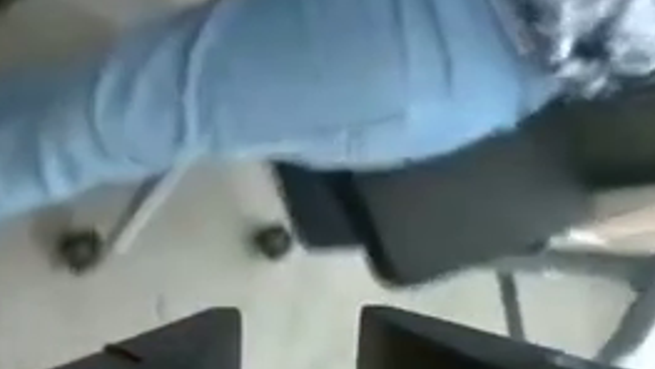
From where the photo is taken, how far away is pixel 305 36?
47.6cm

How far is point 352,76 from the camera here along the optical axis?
18.69 inches

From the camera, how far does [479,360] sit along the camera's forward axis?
7.5 centimetres

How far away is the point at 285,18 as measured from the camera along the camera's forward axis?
48.0cm

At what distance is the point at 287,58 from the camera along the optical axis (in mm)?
478
